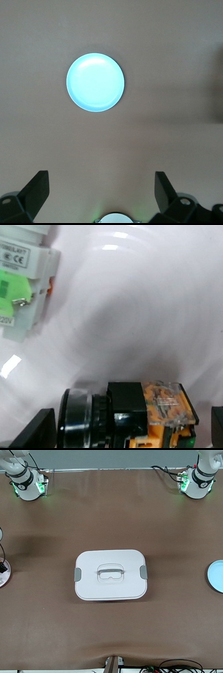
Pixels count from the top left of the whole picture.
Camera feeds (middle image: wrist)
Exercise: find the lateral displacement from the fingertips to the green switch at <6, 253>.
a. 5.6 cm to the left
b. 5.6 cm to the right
a. 5.6 cm to the left
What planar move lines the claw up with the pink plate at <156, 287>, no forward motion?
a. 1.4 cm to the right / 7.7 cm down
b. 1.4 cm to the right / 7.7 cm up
b. 1.4 cm to the right / 7.7 cm up
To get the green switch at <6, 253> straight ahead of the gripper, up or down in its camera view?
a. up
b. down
a. up
